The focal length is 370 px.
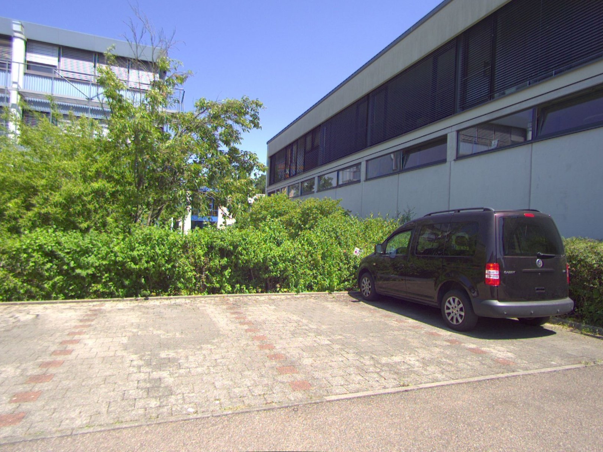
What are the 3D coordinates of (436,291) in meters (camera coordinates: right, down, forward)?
(2.23, 1.04, 6.23)

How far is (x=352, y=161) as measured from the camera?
19.2 m

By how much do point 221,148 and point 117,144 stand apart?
11.2 feet

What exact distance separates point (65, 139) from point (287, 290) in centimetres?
610

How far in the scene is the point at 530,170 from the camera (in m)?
10.1

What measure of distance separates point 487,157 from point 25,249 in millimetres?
11974

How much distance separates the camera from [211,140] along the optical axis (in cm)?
1170

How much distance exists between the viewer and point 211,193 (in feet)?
35.1

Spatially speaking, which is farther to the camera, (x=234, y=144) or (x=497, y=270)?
(x=234, y=144)

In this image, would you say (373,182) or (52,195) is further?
(373,182)

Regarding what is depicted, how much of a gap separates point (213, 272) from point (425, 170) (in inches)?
357

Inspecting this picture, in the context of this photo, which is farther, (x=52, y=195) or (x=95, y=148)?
(x=95, y=148)

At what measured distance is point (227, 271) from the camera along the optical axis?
8311mm

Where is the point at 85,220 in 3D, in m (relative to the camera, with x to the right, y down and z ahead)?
(-4.61, -0.10, 7.73)

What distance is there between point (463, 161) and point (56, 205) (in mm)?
11404

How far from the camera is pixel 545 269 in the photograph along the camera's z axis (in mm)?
5605

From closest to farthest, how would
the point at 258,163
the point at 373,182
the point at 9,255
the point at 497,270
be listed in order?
1. the point at 497,270
2. the point at 9,255
3. the point at 258,163
4. the point at 373,182

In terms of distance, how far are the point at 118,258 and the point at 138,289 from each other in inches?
30.4

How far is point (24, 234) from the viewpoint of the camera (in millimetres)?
6916

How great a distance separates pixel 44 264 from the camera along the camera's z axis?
7028mm

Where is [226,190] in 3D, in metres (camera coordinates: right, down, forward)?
(-2.16, -0.97, 10.60)

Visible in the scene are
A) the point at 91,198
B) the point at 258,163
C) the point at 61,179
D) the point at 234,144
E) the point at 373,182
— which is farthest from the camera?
the point at 373,182

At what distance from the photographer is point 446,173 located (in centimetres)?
1285
